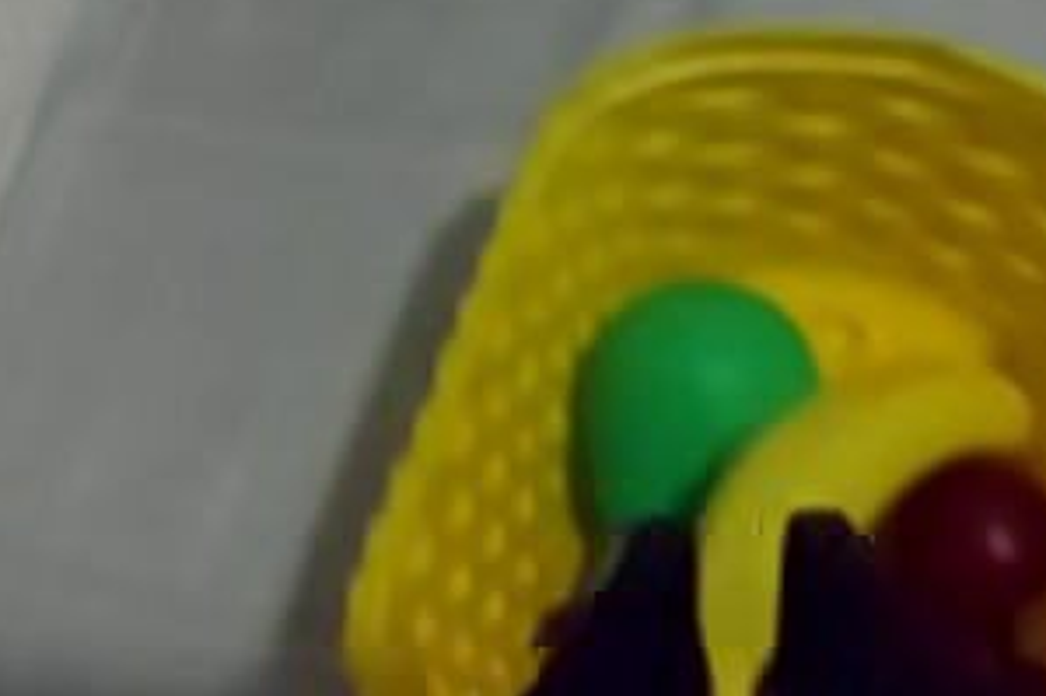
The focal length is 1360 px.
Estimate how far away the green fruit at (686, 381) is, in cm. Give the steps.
True size: about 7.6 cm
Endpoints: (585, 483), (768, 300)
Size in the image = sqrt((768 - 585)^2 + (483 - 300)^2) = 259 px
Depth = focal length * true size / size in the image = 1360 * 7.6 / 259 = 39.9 cm
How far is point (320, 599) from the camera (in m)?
0.412
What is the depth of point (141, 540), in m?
0.425
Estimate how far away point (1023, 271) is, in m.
0.416
